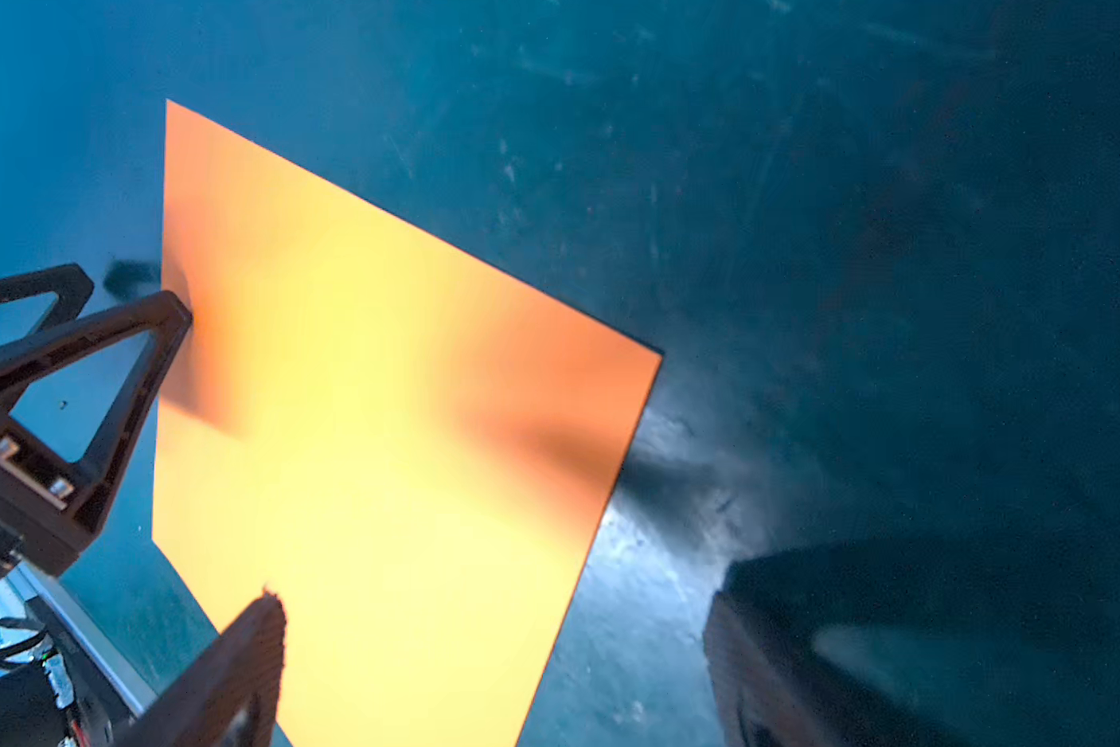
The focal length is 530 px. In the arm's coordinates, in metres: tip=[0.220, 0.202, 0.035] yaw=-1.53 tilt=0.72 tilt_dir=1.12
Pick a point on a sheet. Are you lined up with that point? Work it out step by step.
Sheet: at (383, 456)
Going straight down, the gripper lands at: (560, 553)
Error right in the picture: about -0.056 m
Error up in the picture: about 0.007 m
Picture right, in the arm's axes = (cos(yaw), sin(yaw)) = (cos(-1.53), sin(-1.53)) = (0.041, -0.999)
Picture up, in the arm's axes = (-sin(yaw), cos(yaw)) = (0.999, 0.041)
Move = error right * picture right + error up * picture up = -0.056 * (0.041, -0.999) + 0.007 * (0.999, 0.041) = (0.005, 0.056) m
New position = tip + move = (0.220, 0.202) + (0.005, 0.056) = (0.225, 0.258) m
Distance to move = sqrt(0.005^2 + 0.056^2) = 0.056 m
Lined up (within 0.02 m)? 0.056 >= 0.02, so no
